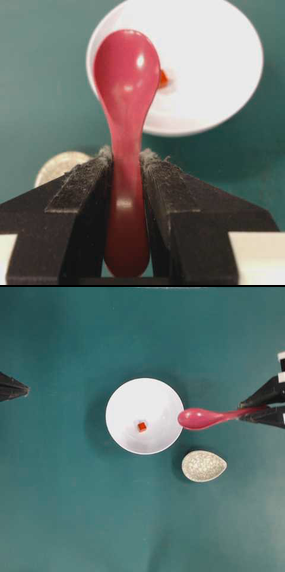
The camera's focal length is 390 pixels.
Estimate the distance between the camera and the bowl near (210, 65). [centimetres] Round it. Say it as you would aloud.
Forty centimetres.
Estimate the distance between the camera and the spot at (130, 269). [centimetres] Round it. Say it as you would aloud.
Fifteen centimetres.
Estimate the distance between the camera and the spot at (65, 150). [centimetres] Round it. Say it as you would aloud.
Thirty-nine centimetres.
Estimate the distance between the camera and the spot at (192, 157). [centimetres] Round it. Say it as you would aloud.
Thirty-eight centimetres.
